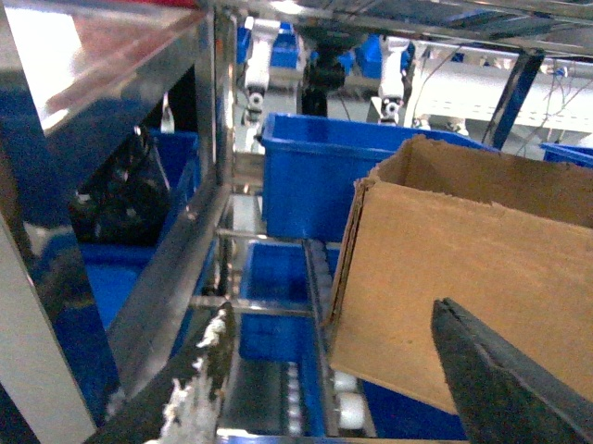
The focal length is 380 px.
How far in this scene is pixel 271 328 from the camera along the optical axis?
0.848m

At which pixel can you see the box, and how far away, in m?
(464,268), 0.288 m

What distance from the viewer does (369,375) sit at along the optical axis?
1.194ft

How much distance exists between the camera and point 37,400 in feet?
0.667

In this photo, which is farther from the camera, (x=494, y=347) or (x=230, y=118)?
(x=230, y=118)

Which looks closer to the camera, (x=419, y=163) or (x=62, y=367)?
(x=62, y=367)

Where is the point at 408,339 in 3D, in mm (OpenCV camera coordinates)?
(90, 96, 329)

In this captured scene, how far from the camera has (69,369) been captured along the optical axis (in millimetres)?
191

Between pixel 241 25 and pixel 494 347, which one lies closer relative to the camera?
pixel 494 347

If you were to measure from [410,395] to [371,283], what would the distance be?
12.5 centimetres

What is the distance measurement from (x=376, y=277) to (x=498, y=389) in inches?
9.55

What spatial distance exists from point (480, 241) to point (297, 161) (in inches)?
14.42

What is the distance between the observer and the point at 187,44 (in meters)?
0.604

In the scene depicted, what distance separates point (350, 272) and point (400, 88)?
1156 millimetres

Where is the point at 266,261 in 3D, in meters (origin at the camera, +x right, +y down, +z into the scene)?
(-0.109, 0.087, 1.058)

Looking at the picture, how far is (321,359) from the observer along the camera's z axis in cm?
40.6

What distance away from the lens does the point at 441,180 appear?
564mm

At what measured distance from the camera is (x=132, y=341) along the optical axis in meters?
0.384
